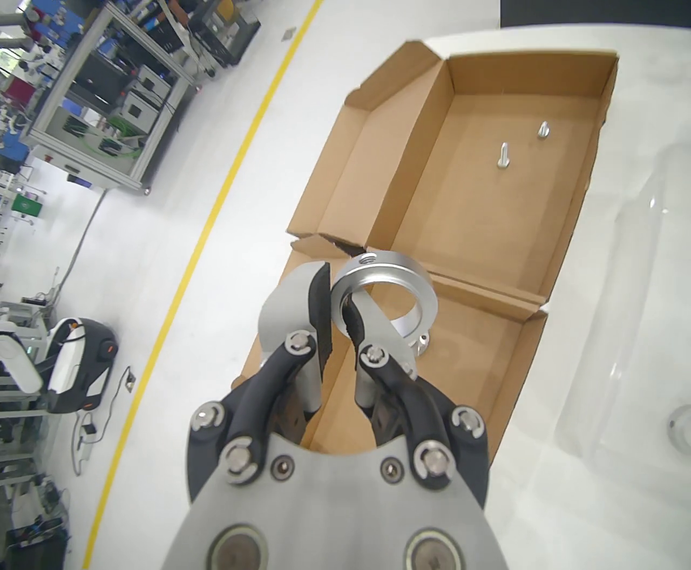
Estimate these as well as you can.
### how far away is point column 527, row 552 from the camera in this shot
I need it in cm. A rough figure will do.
25 cm

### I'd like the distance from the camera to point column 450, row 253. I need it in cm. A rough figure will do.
36 cm

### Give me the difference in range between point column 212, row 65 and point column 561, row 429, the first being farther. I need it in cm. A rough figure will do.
205 cm

